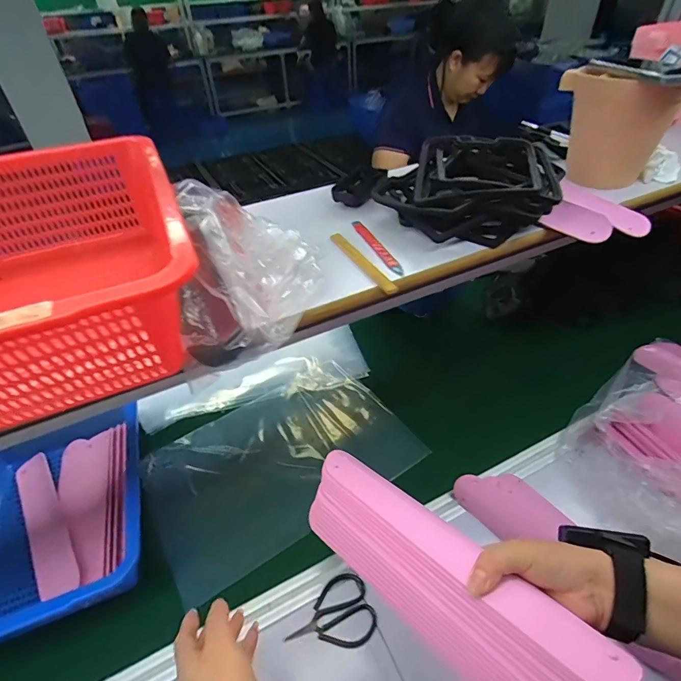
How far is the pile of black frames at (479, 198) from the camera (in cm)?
54.7
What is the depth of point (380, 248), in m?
0.522
